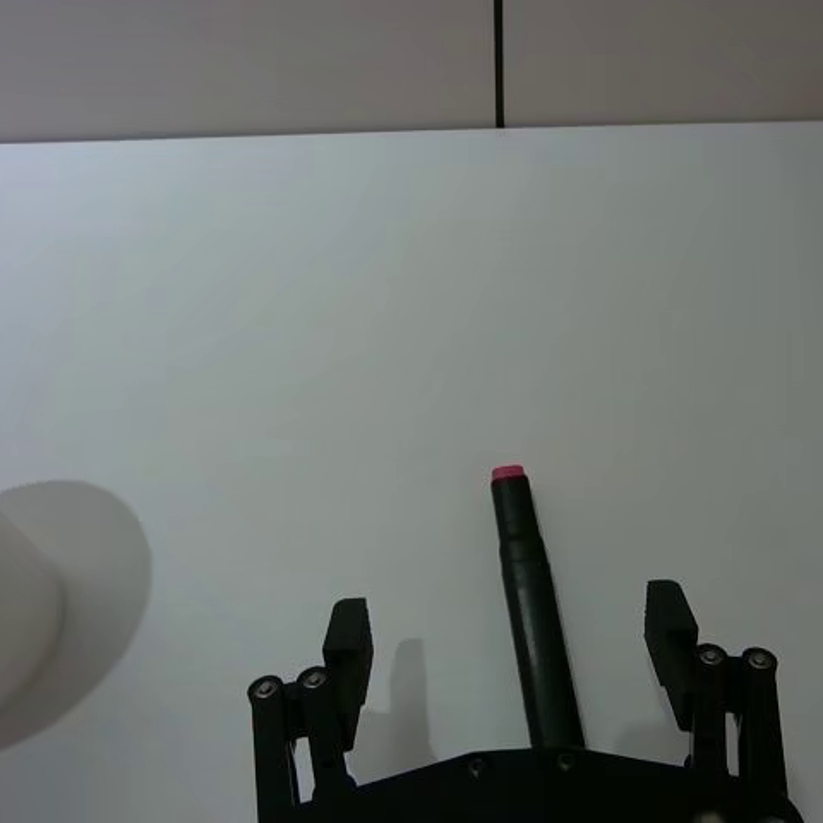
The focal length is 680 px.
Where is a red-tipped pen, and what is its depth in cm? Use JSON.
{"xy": [516, 534], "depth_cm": 24.2}
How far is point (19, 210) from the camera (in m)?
0.371
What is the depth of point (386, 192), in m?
0.366
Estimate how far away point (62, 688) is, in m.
0.233
